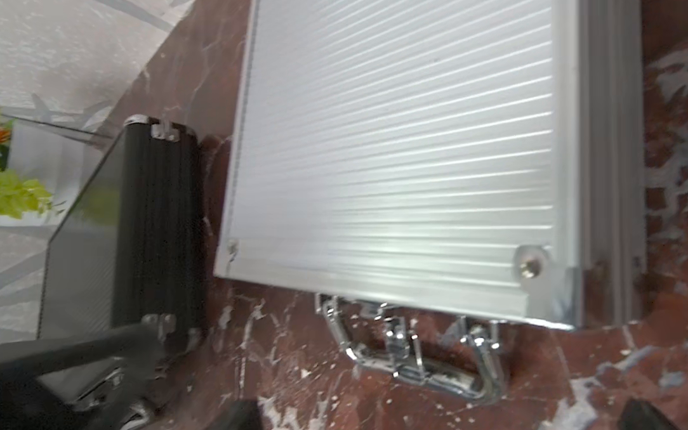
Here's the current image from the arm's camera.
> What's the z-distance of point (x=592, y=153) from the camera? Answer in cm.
10.6 centimetres
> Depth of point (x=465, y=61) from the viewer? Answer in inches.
5.4 inches
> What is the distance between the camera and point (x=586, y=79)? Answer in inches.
4.2 inches
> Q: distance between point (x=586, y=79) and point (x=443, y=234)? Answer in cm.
6.2 centimetres
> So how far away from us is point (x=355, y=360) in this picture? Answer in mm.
245 millimetres
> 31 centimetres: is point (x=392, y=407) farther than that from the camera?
no
